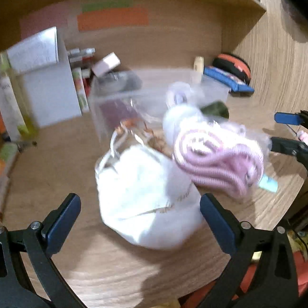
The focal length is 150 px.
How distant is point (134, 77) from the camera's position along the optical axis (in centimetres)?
31.7

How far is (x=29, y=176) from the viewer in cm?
17.0

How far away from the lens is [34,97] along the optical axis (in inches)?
8.96

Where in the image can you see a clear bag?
[216,161]

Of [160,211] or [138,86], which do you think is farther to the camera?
[138,86]

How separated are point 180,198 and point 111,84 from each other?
1.018 feet

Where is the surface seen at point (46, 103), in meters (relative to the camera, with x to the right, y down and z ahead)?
(-0.241, -0.116, 0.251)

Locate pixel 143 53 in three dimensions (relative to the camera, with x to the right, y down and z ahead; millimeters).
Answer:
(-25, -316, 378)

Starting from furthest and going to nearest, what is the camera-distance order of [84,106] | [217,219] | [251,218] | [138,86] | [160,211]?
[138,86], [84,106], [251,218], [160,211], [217,219]

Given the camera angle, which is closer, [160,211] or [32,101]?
[160,211]

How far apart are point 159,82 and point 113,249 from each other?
36.6 centimetres

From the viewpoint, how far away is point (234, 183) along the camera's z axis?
137 millimetres

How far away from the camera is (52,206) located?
14.1 cm

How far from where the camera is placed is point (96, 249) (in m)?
0.11

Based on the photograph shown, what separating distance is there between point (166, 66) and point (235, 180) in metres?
0.44

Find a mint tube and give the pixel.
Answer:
[270,184]

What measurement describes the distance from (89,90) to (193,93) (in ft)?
0.78

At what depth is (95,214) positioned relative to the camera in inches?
5.57

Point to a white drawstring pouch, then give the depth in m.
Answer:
(145, 201), 0.110 m

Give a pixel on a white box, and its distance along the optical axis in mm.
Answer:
[51, 95], 244 mm

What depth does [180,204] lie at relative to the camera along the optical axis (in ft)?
0.36
